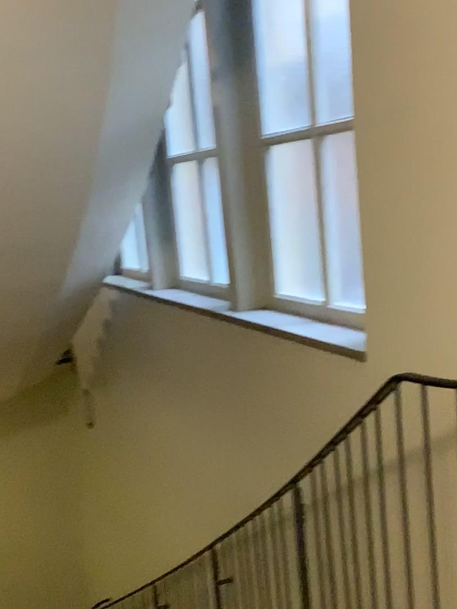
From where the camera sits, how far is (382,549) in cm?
301

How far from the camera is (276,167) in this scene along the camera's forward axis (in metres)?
4.88

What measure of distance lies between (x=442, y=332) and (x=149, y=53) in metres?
2.02

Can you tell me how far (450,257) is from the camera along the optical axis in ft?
9.41

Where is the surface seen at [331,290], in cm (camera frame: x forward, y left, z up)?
(460, -53, 7)

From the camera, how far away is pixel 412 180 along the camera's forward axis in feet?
9.95

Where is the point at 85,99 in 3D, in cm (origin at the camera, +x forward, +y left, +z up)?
(427, 66, 95)

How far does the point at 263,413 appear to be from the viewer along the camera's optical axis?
4.57 metres

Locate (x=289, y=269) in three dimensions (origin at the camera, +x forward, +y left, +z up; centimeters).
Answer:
(497, -34, 19)

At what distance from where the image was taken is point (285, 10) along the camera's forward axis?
14.6ft

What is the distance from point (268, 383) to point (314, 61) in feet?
5.16

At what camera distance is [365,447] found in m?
3.48

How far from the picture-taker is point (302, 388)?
13.7 feet

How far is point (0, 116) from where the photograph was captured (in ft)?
13.9
